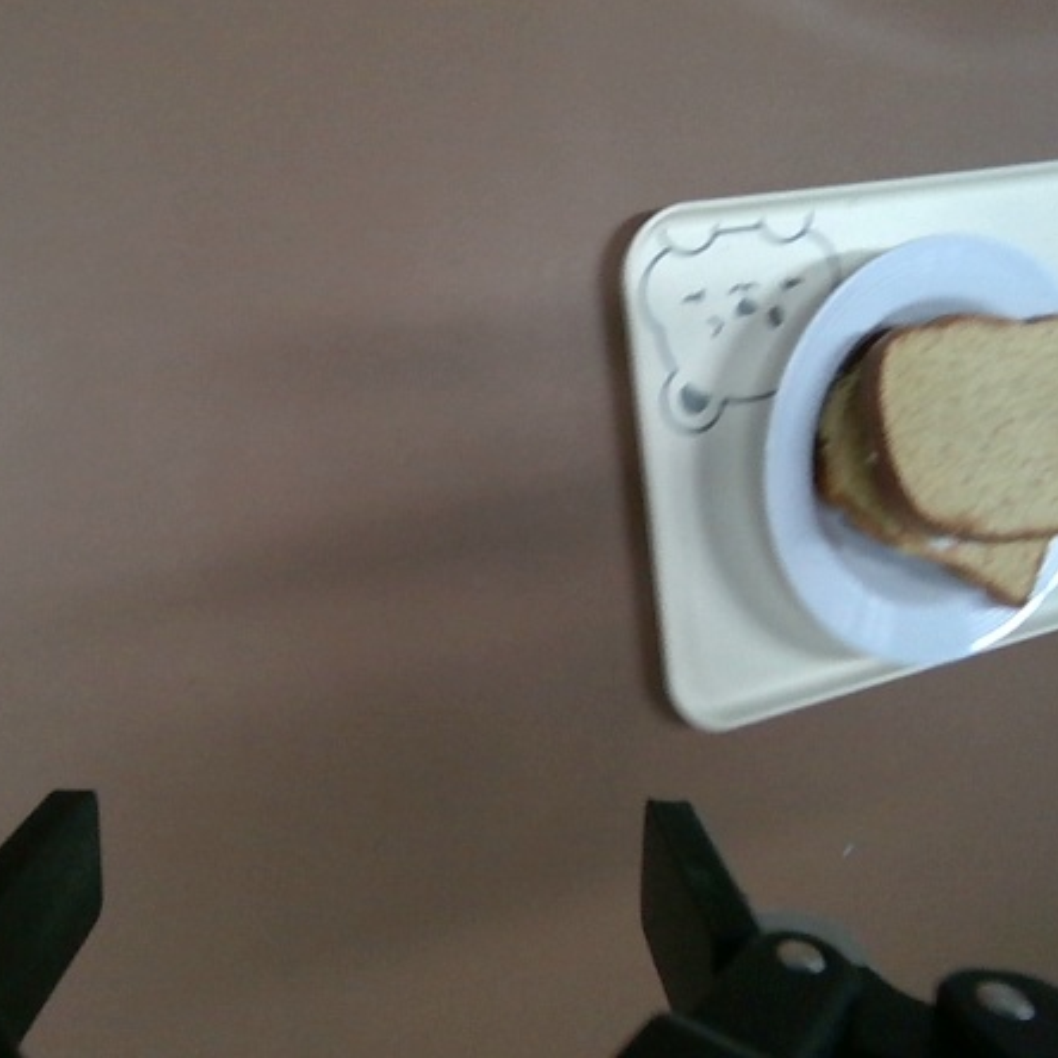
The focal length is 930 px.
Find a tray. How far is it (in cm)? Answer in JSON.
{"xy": [749, 658], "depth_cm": 49.2}
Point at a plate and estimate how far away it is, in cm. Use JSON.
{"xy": [887, 604], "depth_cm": 48.6}
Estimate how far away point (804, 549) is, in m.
0.470
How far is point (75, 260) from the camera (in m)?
0.376
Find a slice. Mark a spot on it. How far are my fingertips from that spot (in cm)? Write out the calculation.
Where the fingertips would meet: at (373, 845), depth: about 16.4 cm
Slice: at (999, 444), depth: about 43.3 cm
Forward = object depth - fingertip depth = 43.3 - 16.4 = 26.9 cm
Right of the fingertips: about 27.9 cm
Down from the fingertips: about -8.7 cm
Distance = sqrt(forward^2 + right^2 + down^2) = sqrt(26.9^2 + 27.9^2 + (-8.7)^2) = 39.7 cm
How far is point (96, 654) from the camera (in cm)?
39.7
